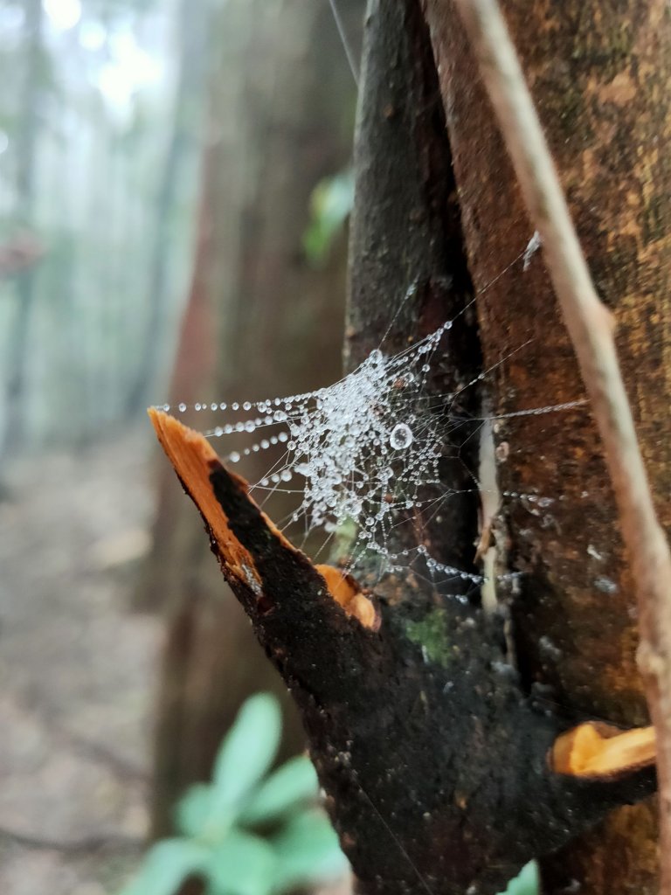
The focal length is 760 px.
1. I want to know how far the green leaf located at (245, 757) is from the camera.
0.395 meters
